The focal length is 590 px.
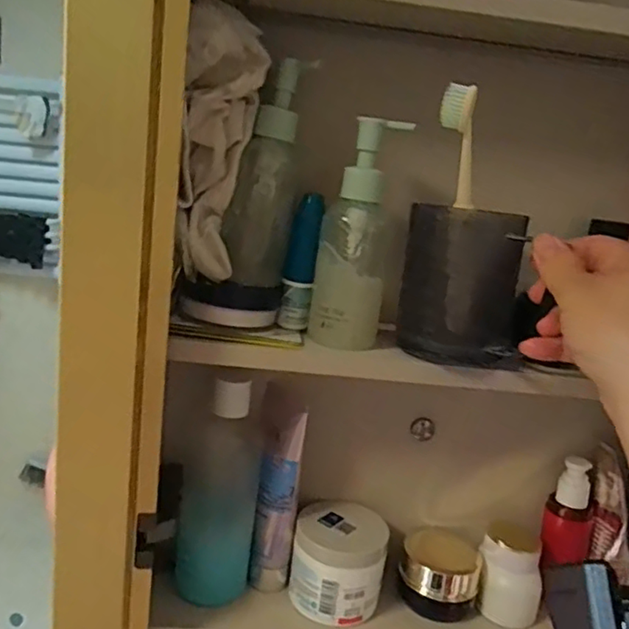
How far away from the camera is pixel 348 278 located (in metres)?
0.392

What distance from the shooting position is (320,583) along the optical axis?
0.439 m

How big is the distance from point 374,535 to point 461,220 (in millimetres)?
247

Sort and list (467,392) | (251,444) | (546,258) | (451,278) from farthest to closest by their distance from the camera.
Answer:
(467,392)
(251,444)
(451,278)
(546,258)

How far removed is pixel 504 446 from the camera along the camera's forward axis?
0.504 m

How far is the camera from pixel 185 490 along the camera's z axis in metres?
0.459

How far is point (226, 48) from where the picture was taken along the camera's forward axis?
36.5 centimetres

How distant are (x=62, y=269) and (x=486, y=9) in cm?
34.9

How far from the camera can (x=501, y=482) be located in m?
0.505

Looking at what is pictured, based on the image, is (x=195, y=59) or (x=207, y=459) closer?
(x=195, y=59)

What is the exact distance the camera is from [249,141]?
39.7 centimetres

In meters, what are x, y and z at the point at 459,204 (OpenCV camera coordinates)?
(0.090, -0.068, 0.366)

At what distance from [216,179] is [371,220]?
0.347 ft

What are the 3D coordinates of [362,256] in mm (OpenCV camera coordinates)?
(32, -39, 395)

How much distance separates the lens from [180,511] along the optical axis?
0.459 meters

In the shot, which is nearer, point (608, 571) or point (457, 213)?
point (608, 571)

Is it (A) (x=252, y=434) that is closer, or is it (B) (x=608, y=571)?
(B) (x=608, y=571)

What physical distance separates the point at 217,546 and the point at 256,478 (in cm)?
6.0

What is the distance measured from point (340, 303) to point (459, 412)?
173 millimetres

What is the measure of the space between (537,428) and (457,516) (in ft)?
0.333

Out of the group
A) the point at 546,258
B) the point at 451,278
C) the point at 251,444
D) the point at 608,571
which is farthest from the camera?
the point at 251,444

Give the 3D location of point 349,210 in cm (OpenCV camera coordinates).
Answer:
(2.3, -7.0, 39.7)

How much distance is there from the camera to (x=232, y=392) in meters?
0.432
